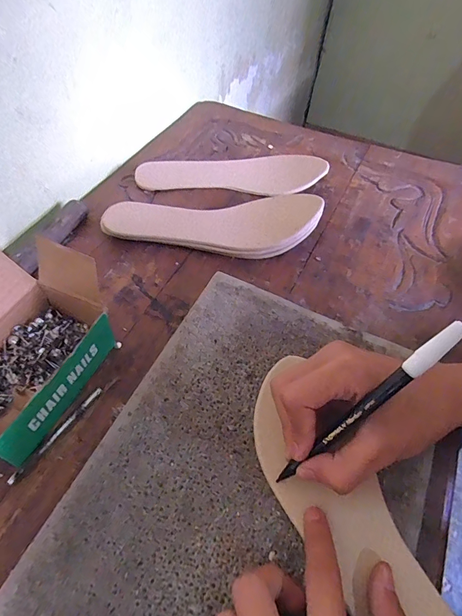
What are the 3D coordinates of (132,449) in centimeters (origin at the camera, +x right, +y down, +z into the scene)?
(-7.0, 10.0, 26.0)

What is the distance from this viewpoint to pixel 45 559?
0.722 feet

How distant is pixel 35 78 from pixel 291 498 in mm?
418

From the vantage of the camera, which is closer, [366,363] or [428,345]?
[428,345]

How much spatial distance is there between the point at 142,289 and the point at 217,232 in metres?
0.100

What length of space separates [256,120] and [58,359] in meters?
0.463

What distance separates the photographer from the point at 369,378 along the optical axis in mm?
220

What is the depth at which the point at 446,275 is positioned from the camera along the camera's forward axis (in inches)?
15.51

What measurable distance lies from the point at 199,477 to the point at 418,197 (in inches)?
16.89

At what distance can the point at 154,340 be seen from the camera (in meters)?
0.333

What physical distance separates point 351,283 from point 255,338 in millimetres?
130

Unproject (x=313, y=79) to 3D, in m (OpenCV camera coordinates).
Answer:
(0.256, -0.713, 1.142)

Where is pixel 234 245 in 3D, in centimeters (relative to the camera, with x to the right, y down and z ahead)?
(0.3, -6.6, 38.4)

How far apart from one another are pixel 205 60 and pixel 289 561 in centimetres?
66.0

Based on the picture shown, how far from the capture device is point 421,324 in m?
0.356

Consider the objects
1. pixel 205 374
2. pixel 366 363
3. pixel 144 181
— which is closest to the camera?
pixel 366 363

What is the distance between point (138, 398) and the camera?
0.924 feet

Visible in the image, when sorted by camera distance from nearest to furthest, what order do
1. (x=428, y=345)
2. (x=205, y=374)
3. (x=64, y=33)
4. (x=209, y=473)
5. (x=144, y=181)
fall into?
(x=428, y=345) → (x=209, y=473) → (x=205, y=374) → (x=64, y=33) → (x=144, y=181)

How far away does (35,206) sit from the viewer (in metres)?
0.399

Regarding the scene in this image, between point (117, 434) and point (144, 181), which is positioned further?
point (144, 181)

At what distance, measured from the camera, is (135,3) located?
1.351 ft

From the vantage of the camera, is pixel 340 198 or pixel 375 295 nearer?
pixel 375 295

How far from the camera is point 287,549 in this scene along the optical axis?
0.755 feet
